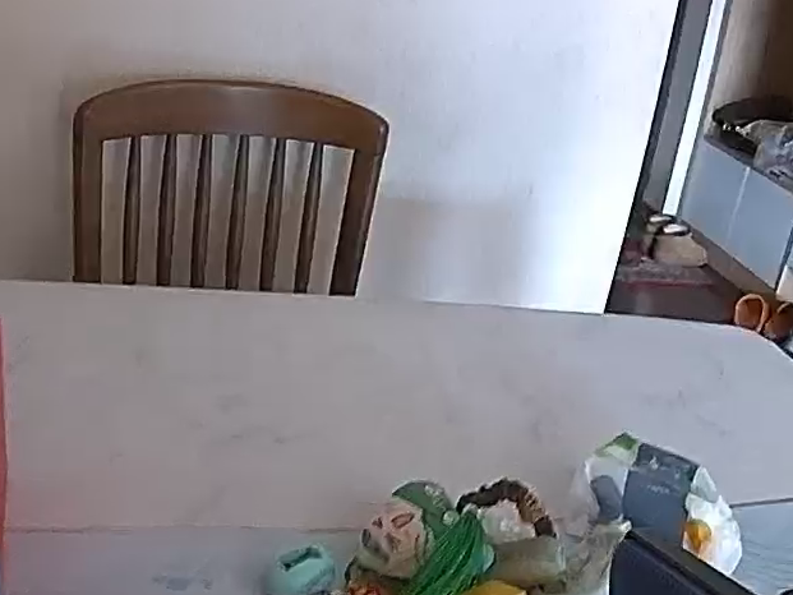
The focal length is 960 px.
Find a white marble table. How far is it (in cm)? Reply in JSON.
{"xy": [263, 402], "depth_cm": 66.3}
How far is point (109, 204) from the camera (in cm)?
134.7
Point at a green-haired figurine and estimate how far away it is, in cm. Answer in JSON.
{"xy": [425, 539], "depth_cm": 49.1}
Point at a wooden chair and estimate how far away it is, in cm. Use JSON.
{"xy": [230, 185], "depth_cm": 139.5}
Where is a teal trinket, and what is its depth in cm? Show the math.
Location: (300, 568)
Edge pixels: (263, 592), (335, 558)
Size in the image = sqrt((335 - 263)^2 + (592 - 558)^2) = 80 px
Actual size ≈ 4.2 cm
Distance from the camera = focal length * actual size / size in the image = 960 * 4.2 / 80 = 50.4 cm
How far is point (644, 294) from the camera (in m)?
2.869
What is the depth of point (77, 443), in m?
0.591
